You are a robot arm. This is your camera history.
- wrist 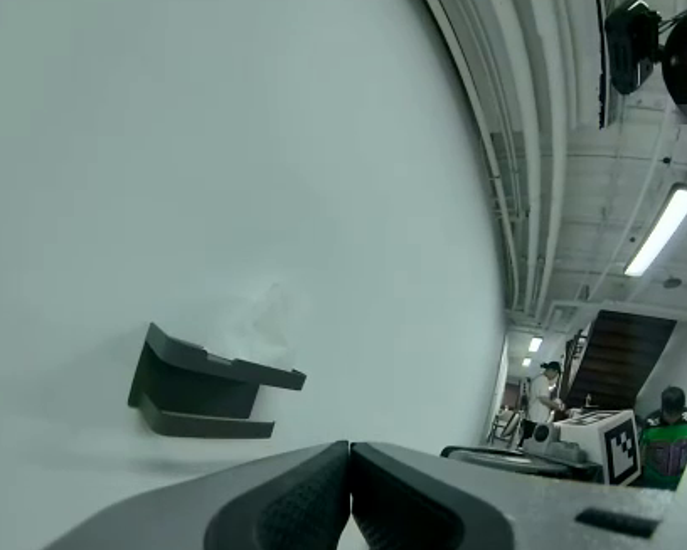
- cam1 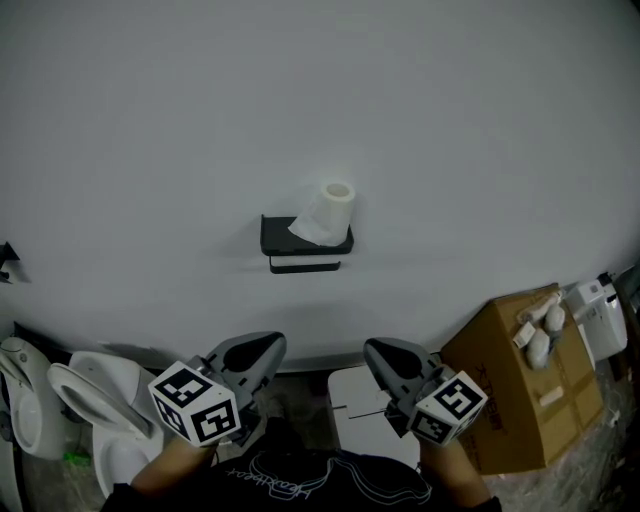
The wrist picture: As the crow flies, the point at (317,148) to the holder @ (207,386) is 408 millimeters.
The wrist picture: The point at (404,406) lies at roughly 738 millimeters from the camera.
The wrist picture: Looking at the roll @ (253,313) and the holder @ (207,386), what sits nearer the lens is the holder.
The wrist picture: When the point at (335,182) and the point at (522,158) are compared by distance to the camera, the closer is the point at (335,182).
